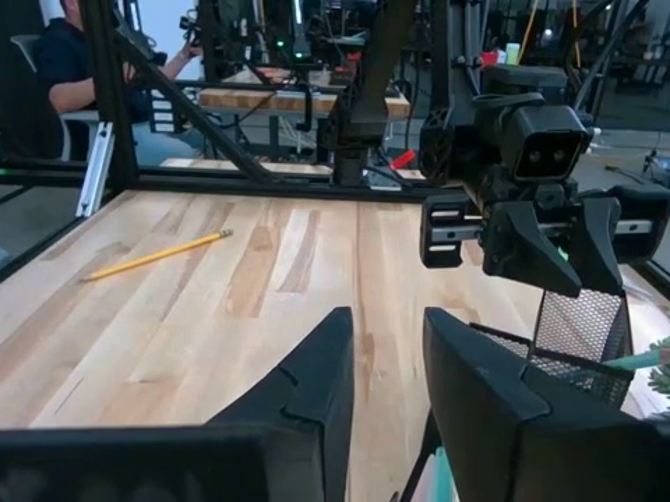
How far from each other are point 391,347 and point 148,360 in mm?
206

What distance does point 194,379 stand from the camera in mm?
364

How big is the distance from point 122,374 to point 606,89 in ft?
16.554

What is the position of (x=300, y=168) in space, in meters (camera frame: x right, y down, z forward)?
(-0.060, -0.149, 0.820)

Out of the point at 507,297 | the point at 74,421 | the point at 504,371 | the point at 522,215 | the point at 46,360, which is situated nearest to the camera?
the point at 504,371

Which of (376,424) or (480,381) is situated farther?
(376,424)

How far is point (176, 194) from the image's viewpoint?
0.729 metres

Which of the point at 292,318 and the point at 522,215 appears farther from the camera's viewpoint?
the point at 292,318

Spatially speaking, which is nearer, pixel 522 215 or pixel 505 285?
pixel 522 215

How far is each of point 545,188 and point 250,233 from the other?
0.400 meters

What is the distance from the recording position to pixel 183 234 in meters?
0.600

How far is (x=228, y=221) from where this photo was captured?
64.2 cm

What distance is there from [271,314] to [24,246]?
36.8 centimetres

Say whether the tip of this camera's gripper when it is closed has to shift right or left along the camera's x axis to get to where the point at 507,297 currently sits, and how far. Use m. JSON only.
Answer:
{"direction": "right", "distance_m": 0.172}

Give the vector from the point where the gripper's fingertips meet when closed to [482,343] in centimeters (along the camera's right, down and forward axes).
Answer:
(1.2, -0.1, -2.4)

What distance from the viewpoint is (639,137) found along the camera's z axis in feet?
13.987

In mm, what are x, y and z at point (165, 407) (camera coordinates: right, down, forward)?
(-124, 115, 337)

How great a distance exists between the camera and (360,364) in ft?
1.268

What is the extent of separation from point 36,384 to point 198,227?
0.299 meters

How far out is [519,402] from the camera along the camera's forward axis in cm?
6.4

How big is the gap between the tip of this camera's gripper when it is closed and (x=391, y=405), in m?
0.259

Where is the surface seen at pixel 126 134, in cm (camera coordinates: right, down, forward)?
(-31.5, -17.6, 70.1)

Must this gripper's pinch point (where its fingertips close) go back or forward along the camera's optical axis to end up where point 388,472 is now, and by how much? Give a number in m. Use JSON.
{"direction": "forward", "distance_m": 0.186}

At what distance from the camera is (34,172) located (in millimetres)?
759

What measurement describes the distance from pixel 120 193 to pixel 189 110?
0.171m

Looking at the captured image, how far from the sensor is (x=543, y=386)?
6.8 centimetres

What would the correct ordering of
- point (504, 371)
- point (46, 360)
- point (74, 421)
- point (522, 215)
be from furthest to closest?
1. point (46, 360)
2. point (74, 421)
3. point (522, 215)
4. point (504, 371)
